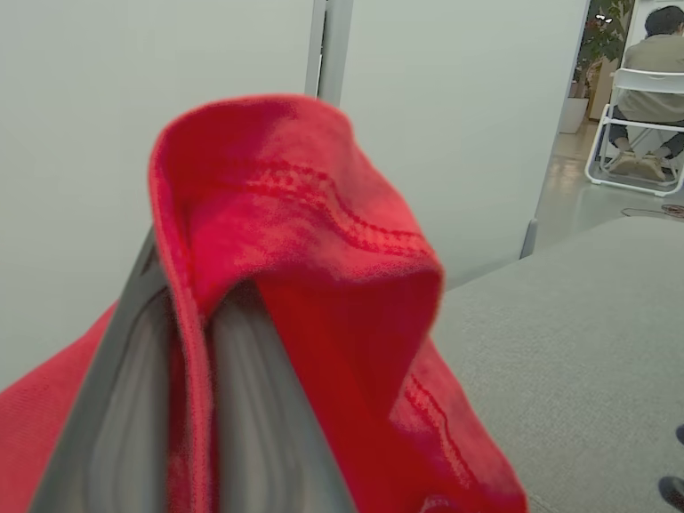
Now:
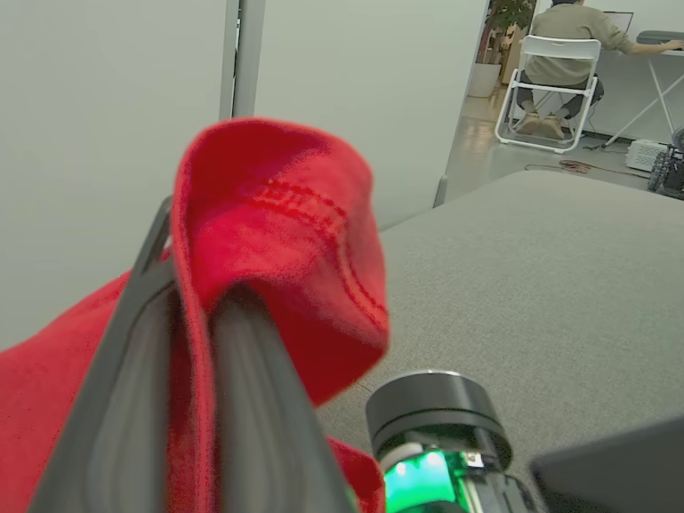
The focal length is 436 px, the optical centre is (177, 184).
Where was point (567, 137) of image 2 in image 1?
[668, 178]
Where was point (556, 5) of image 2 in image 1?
[651, 36]
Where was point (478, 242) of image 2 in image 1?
[587, 296]
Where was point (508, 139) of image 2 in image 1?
[600, 179]
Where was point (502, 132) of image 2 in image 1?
[594, 171]
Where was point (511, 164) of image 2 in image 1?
[606, 207]
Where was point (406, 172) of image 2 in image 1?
[492, 214]
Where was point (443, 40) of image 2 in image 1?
[533, 75]
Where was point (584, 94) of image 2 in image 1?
out of view
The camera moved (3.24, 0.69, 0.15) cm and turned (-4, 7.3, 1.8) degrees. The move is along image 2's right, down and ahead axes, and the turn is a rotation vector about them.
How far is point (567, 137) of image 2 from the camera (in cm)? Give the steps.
In image 1: (668, 178)
Lens distortion: too large to triangulate
Depth by eye ≈ 294.8 cm
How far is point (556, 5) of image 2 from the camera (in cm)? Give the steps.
In image 1: (651, 36)
Lens distortion: too large to triangulate
Depth by eye ≈ 262.8 cm
